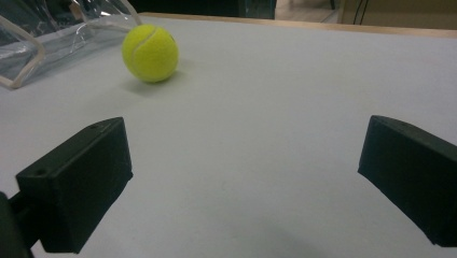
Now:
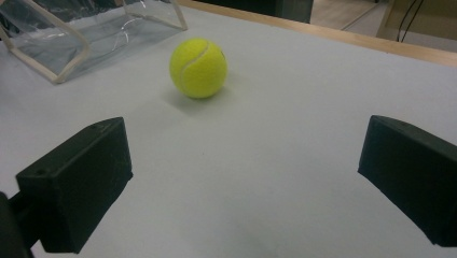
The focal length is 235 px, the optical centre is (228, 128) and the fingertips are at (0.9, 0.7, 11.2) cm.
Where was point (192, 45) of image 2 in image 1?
[140, 29]
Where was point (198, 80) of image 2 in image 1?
[149, 60]
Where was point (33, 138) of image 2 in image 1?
out of view
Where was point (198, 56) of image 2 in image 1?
[147, 38]
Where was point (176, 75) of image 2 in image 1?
[128, 59]
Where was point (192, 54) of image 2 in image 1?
[140, 37]
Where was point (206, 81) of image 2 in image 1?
[157, 61]
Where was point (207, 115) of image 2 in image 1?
[162, 94]
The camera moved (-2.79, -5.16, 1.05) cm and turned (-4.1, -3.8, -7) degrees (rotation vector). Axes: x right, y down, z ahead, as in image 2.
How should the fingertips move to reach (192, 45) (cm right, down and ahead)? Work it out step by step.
Same point in image 1: (140, 29)
Lens distortion: small
With the camera's turn undone = (140, 29) rotated by (4.1, 3.8, 7) degrees = (168, 2)
Disparity in y = 2 - 45 = -43 px
Pixels from centre = 2 - 128 = -126 px
Depth = (focal length * move down - pixels from centre * move ahead) / disparity = (235 * (-5.16) - (-126) * 1.05) / (-43) = (-1212.6 - (-132.3)) / (-43) = -1080.3 / (-43) = 25.1 cm
Right of the camera = (x - centre x) * depth / focal length = (192 - 228) * 25.1 / 235 = -3.8 cm
Down from the camera = (y - centre y) * depth / focal length = (45 - 128) * 25.1 / 235 = -8.9 cm
From the fingertips = (right, down, depth) - fingertips = (-3.8, -8.9, 25.1) - (0.9, 0.7, 11.2) = (-4.7, -9.6, 13.9) cm
Would the fingertips close on that exact spot? no
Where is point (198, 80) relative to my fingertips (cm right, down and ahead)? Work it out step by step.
Same point in image 1: (149, 60)
Lens distortion: small
With the camera's turn undone = (149, 60) rotated by (4.1, 3.8, 7) degrees = (174, 35)
Disparity in y = 35 - 80 = -45 px
Pixels from centre = 35 - 128 = -93 px
Depth = (focal length * move down - pixels from centre * move ahead) / disparity = (235 * (-5.16) - (-93) * 1.05) / (-45) = (-1212.6 - (-97.65)) / (-45) = -1114.95 / (-45) = 24.8 cm
Right of the camera = (x - centre x) * depth / focal length = (198 - 228) * 24.8 / 235 = -3.2 cm
Down from the camera = (y - centre y) * depth / focal length = (80 - 128) * 24.8 / 235 = -5.1 cm
From the fingertips = (right, down, depth) - fingertips = (-3.2, -5.1, 24.8) - (0.9, 0.7, 11.2) = (-4.1, -5.8, 13.6) cm
Would the fingertips close on that exact spot? no
